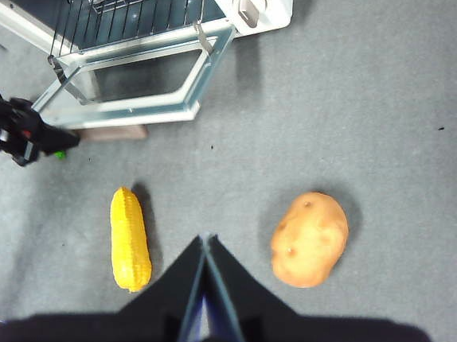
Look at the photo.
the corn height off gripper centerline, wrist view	18.6cm down
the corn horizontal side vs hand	left
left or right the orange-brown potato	right
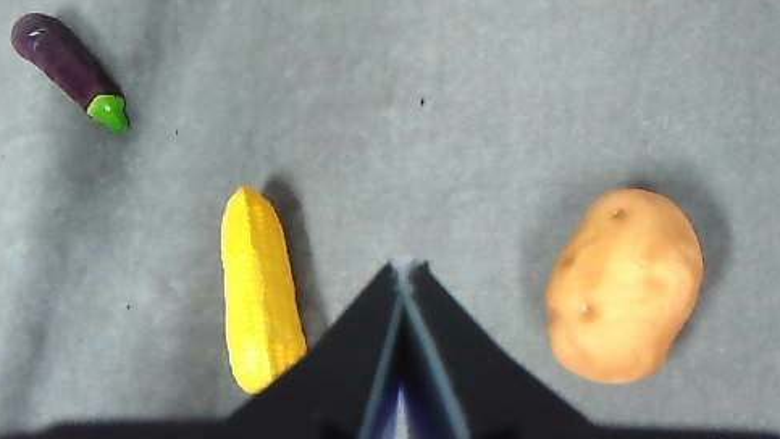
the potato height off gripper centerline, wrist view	10.5cm down
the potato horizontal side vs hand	right
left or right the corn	left
